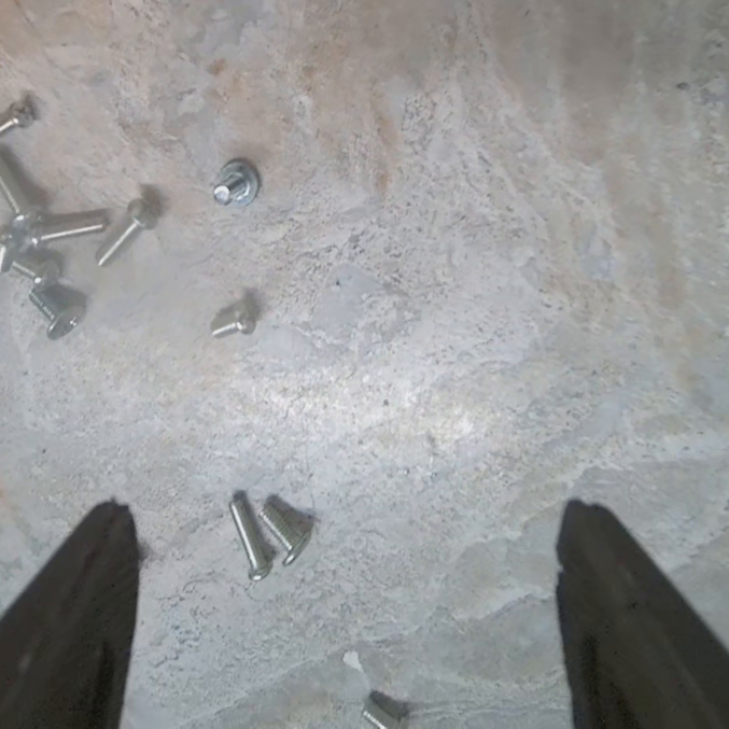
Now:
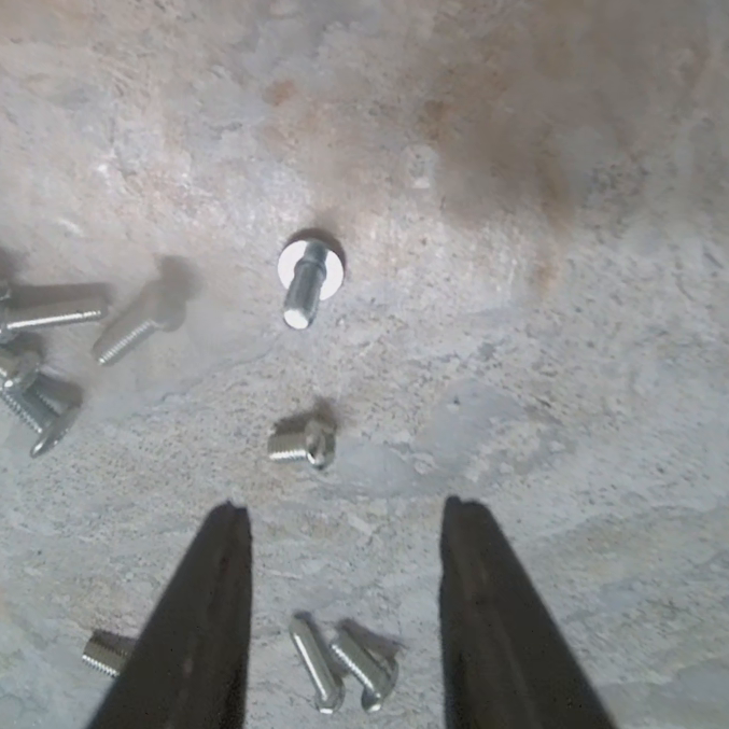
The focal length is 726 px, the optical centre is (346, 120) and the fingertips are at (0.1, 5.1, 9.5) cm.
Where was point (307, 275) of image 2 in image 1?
[236, 192]
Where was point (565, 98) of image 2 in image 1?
[382, 59]
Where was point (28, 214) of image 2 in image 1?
[61, 161]
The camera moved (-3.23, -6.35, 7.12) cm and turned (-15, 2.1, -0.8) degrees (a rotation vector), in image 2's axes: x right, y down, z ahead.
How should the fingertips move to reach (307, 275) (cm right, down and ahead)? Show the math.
In image 1: (236, 192)
Lens distortion: small
Corrected for the turn = (236, 192) rotated by (15, -2.1, 0.8) degrees = (208, -1)
Shift in y = -1 - 275 = -276 px
Pixels from centre = -1 - 120 = -121 px
Depth = (focal length · move down - pixels from centre · move ahead) / shift = (726 · (-6.35) - (-121) · 7.12) / (-276) = (-4610.1 - (-861.52)) / (-276) = -3748.58 / (-276) = 13.6 cm
Right of the camera ≈ -0.7 cm
Down from the camera ≈ 2.7 cm
Offset = (right, down, depth) - fingertips = (-0.7, 2.7, 13.6) - (0.1, 5.1, 9.5) = (-0.8, -2.4, 4.1) cm
Would the fingertips close on that exact spot? no
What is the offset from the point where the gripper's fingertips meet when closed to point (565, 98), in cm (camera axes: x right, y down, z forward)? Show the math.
In image 1: (382, 59)
Lens distortion: small
Corrected for the turn = (382, 59) rotated by (15, -2.1, 0.8) degrees = (359, -141)
Shift in y = -141 - 98 = -239 px
Pixels from centre = -141 - 120 = -261 px
Depth = (focal length · move down - pixels from centre · move ahead) / shift = (726 · (-6.35) - (-261) · 7.12) / (-239) = (-4610.1 - (-1858.32)) / (-239) = -2751.78 / (-239) = 11.5 cm
Right of the camera = (x - centre x) · depth / focal length = (565 - 346) · 11.5 / 726 = 3.5 cm
Down from the camera = (y - centre y) · depth / focal length = (98 - 120) · 11.5 / 726 = -0.3 cm
Offset = (right, down, depth) - fingertips = (3.5, -0.3, 11.5) - (0.1, 5.1, 9.5) = (3.4, -5.4, 2.0) cm
Would the fingertips close on that exact spot? no
